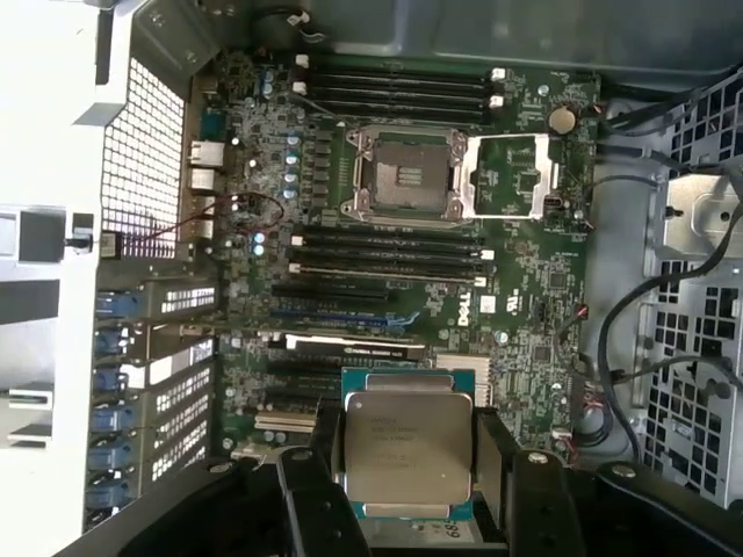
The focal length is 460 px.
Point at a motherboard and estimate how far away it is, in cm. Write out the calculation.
Pixel: (403, 225)
Edges: (211, 251), (583, 266)
Apparent size = √((583 - 211)² + (266 - 251)²) = 372 px
Actual size ≈ 29.2 cm
Distance from the camera = focal length · actual size / apparent size = 460 · 29.2 / 372 = 36.1 cm
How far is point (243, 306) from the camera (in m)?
0.362
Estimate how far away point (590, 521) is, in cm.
10.5
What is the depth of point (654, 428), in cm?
35.9
